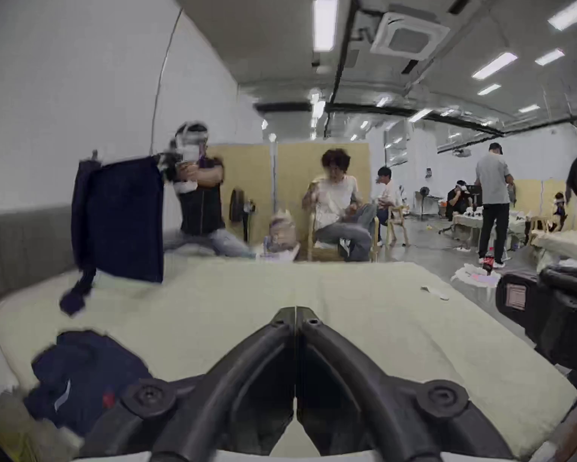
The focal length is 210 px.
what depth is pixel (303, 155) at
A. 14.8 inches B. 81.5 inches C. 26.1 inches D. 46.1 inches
B
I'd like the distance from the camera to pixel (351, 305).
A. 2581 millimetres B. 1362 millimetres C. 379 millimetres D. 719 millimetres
D
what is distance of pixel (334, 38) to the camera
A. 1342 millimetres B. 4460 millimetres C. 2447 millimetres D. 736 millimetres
C
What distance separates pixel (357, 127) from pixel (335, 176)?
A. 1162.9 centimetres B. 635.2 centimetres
B
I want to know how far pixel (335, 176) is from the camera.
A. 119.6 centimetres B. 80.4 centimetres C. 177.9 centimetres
C
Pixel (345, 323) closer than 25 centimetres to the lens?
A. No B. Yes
A
